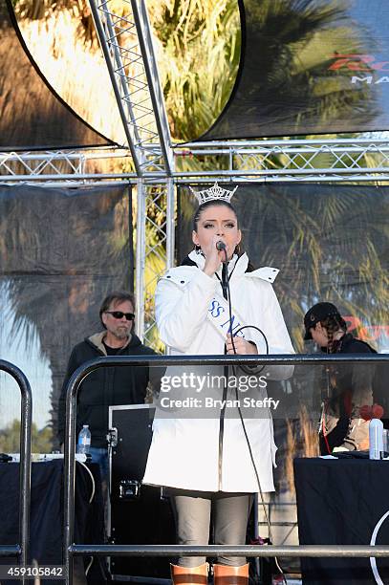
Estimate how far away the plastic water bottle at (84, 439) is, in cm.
1019.1
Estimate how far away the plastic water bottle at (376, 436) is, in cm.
722.1
